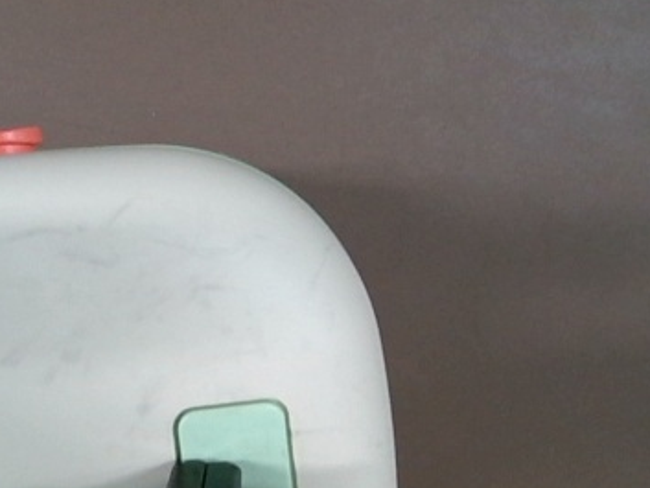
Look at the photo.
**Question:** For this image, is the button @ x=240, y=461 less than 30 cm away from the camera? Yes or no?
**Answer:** Yes.

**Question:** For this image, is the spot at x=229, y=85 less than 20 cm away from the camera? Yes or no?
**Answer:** No.

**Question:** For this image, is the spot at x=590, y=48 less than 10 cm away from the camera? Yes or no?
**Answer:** No.

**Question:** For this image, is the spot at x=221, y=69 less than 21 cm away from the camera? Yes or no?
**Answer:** No.

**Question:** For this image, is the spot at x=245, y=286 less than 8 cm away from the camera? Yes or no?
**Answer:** No.

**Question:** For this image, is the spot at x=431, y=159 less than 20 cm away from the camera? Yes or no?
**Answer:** No.

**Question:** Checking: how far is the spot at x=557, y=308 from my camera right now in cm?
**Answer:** 35

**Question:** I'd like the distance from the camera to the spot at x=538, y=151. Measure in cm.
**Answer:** 34

